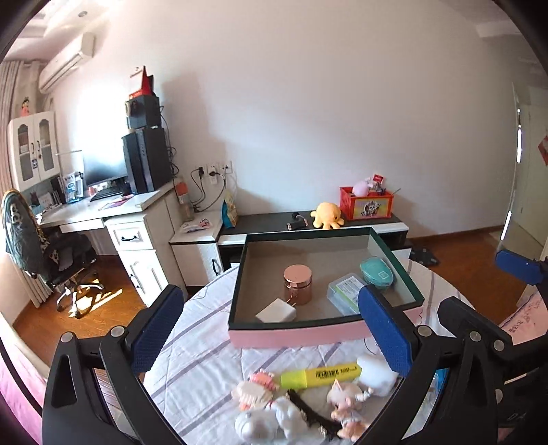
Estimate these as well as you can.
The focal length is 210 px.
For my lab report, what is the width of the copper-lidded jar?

approx. 0.041 m

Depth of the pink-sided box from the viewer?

approx. 0.453 m

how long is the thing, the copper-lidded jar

approx. 0.068 m

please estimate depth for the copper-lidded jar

approx. 0.323 m

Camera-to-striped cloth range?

approx. 0.226 m

